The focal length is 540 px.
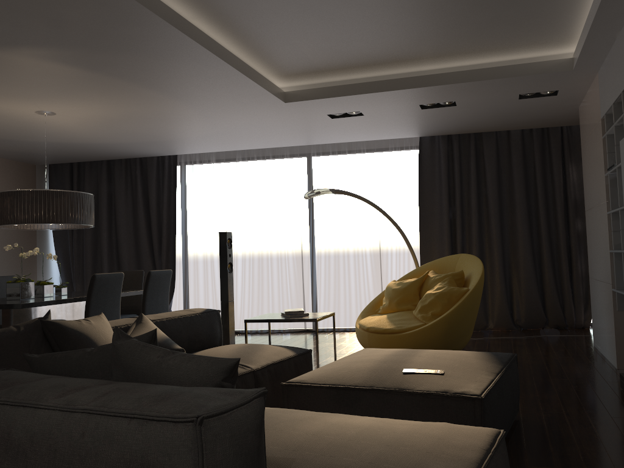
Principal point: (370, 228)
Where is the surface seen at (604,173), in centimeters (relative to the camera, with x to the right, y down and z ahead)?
(197, -46, 453)

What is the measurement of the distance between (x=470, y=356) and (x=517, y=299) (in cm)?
393

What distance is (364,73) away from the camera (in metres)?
4.91

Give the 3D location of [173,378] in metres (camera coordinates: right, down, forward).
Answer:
(-0.59, 0.45, 1.61)

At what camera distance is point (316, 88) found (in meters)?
5.02

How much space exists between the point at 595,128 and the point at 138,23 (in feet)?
12.4

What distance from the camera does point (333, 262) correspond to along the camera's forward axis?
291 inches

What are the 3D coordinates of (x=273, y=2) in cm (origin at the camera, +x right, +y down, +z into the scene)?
(-63, -147, 349)

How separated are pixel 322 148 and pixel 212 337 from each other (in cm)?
408

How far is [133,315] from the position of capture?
5.83 meters

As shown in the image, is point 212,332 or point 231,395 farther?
point 212,332

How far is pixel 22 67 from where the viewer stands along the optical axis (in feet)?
12.9

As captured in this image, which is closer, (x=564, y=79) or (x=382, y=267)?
(x=564, y=79)

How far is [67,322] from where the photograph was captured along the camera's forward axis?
279cm

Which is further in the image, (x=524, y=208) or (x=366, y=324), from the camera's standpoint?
(x=524, y=208)

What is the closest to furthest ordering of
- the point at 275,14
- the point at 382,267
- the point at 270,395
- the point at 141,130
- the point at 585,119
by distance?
the point at 270,395
the point at 275,14
the point at 585,119
the point at 141,130
the point at 382,267

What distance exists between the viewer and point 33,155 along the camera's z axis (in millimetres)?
6984

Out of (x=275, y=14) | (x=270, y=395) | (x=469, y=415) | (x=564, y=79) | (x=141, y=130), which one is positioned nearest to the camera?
(x=469, y=415)

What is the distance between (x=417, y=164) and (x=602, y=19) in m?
3.95

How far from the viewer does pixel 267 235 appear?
298 inches

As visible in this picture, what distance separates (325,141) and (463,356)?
4342 mm

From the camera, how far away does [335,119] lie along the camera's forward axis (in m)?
5.76

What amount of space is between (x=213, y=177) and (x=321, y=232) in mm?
1786
